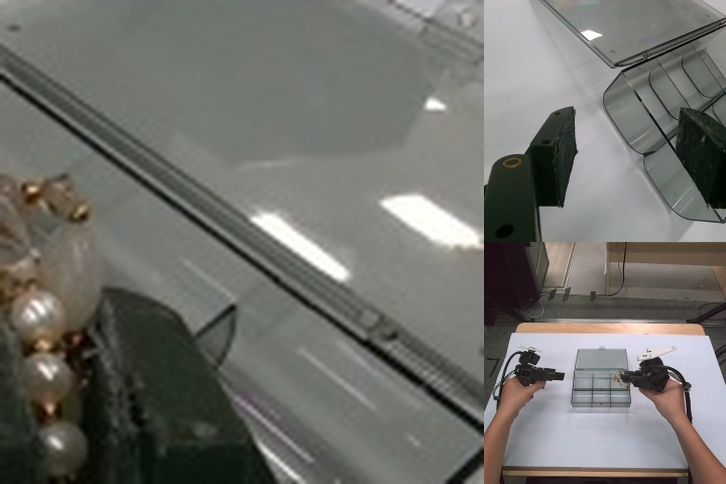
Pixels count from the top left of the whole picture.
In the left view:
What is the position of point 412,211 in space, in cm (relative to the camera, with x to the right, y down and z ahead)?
(4.3, -0.8, 27.6)

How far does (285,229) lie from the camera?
27.1 centimetres

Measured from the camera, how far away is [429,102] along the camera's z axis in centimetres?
30.1

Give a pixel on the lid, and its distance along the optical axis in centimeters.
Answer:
[359,172], 28.4 centimeters

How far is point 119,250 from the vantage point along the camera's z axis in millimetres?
261

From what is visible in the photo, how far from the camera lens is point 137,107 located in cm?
29.8

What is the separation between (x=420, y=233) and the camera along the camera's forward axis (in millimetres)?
272

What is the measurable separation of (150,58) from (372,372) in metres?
0.127

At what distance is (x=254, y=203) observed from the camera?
276mm

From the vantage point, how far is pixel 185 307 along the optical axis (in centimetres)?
25.2

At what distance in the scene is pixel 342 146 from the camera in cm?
29.0

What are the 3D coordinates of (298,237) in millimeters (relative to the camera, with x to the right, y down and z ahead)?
(14, -1, 269)
